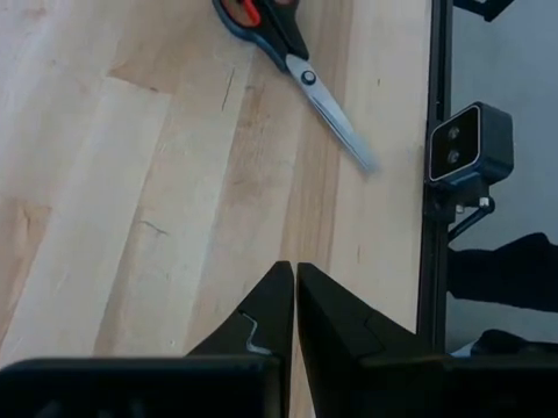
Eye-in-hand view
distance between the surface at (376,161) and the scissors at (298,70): 8.6 cm.
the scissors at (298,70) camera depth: 27.3 cm.
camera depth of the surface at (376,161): 27.2 cm.
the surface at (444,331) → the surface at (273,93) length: 19.7 cm.
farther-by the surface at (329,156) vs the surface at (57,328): 7.4 cm.
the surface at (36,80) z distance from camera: 22.3 cm.
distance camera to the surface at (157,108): 24.0 cm.
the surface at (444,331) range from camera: 24.9 cm.
